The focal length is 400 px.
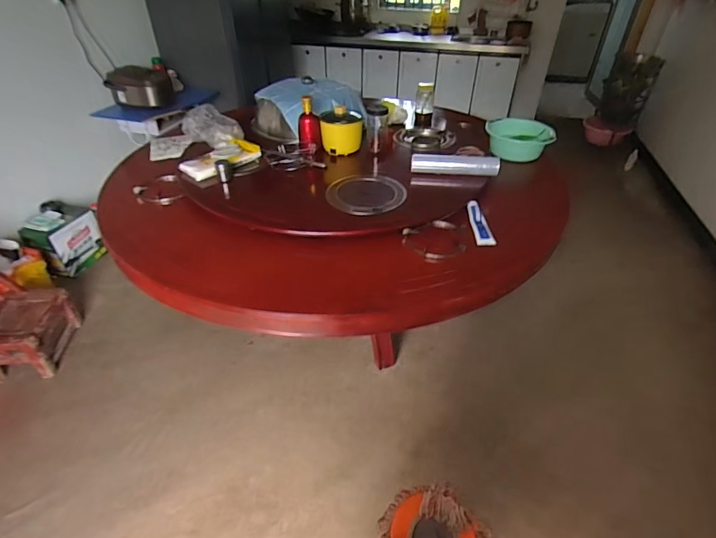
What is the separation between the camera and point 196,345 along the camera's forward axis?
1.718 m

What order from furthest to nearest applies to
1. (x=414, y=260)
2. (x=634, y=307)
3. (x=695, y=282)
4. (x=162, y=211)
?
(x=695, y=282)
(x=634, y=307)
(x=162, y=211)
(x=414, y=260)

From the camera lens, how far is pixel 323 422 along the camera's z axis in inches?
58.89

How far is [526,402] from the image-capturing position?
1539 mm

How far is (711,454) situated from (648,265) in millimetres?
1153

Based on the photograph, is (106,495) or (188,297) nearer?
(188,297)

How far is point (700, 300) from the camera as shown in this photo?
1851mm

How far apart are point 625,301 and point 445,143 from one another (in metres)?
1.116

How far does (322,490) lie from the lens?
1311mm

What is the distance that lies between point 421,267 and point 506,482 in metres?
0.869

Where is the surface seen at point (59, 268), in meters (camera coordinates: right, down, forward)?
(-1.391, -0.004, 1.864)

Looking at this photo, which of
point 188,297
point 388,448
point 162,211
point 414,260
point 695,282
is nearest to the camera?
point 188,297

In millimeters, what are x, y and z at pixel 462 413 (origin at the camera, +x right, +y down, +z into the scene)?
(405, 560, 1546)

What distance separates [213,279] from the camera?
1021mm

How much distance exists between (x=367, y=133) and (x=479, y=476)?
1.305 metres

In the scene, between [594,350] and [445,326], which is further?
[445,326]

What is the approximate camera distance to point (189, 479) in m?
1.363

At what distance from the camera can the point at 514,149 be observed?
1548 mm

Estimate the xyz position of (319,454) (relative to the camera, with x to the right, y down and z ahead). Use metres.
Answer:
(-0.135, 0.646, 1.392)

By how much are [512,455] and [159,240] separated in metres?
1.383

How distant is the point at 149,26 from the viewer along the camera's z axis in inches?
86.74

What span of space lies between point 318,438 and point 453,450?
0.503 m

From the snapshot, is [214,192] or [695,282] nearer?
[214,192]
